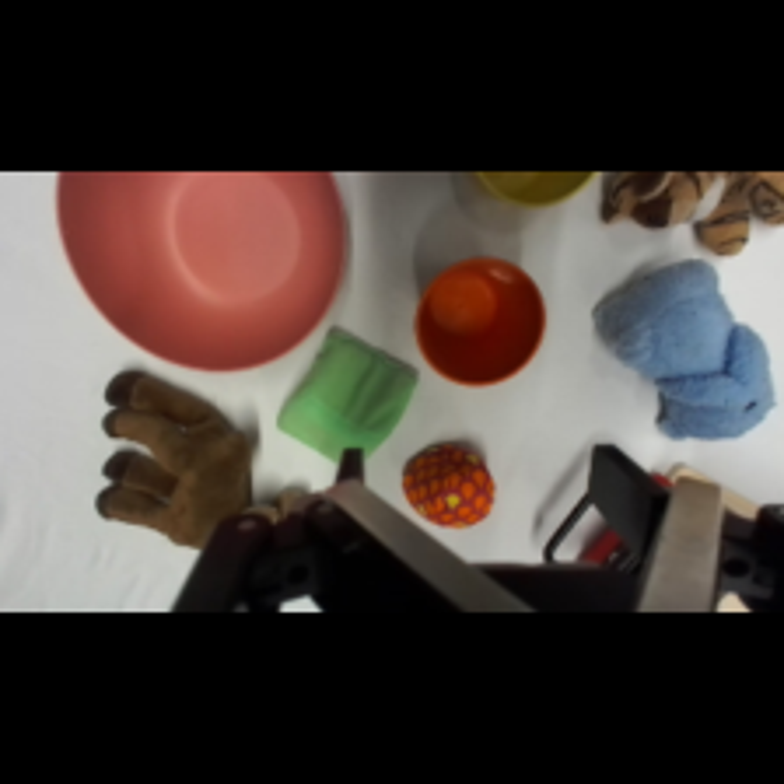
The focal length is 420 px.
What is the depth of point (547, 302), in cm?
33.5
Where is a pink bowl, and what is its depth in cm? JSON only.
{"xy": [201, 271], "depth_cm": 32.3}
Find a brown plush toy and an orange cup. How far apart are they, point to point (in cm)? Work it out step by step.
Brown plush toy: pixel (197, 474), depth ≈ 32.1 cm
Orange cup: pixel (484, 320), depth ≈ 33.5 cm
Gap in the image plane ≈ 25.1 cm
Depth gap = 33.5 - 32.1 = 1.4 cm
Straight-line distance = √(gap in the image plane² + depth gap²) = √(25.1² + 1.4²) = 25.1 cm
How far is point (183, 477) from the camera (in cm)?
32.3
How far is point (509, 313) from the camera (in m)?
0.307
